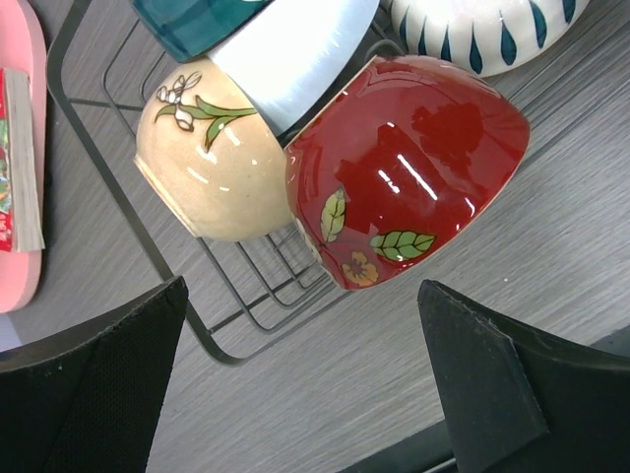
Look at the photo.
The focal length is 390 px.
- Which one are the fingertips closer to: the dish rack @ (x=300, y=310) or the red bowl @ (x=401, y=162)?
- The red bowl
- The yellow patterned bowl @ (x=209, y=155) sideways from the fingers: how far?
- 4.9 cm left
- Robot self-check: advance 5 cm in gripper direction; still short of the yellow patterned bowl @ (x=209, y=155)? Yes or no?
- Yes
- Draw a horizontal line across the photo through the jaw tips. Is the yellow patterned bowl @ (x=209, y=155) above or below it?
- Above
